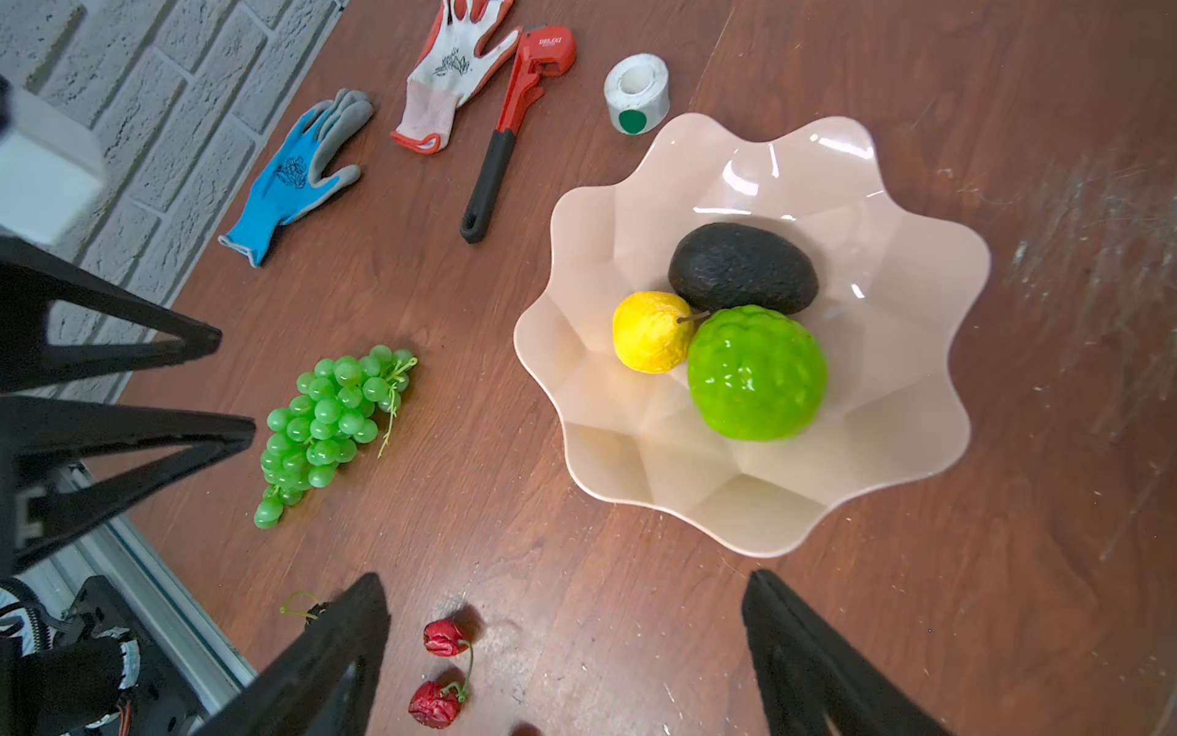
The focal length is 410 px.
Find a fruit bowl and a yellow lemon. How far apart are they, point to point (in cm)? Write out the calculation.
Fruit bowl: pixel (901, 267), depth ≈ 23.6 cm
Yellow lemon: pixel (651, 338), depth ≈ 25.7 cm
Difference in the image plane ≈ 14.4 cm
Depth difference = 25.7 - 23.6 = 2.1 cm
Straight-line distance = sqrt(difference in the image plane^2 + depth difference^2) = sqrt(14.4^2 + 2.1^2) = 14.6 cm
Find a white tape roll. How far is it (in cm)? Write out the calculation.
Position in the image: (639, 78)
Edge pixels: (605, 98), (667, 90)
Apparent size = sqrt((667 - 605)^2 + (98 - 90)^2) = 63 px
Actual size ≈ 5.2 cm
Depth = focal length * actual size / apparent size = 410 * 5.2 / 63 = 33.8 cm
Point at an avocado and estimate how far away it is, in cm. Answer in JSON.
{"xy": [733, 264], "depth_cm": 25.0}
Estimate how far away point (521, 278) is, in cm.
36.8
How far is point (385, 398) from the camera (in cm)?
35.0
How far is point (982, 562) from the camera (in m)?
0.23
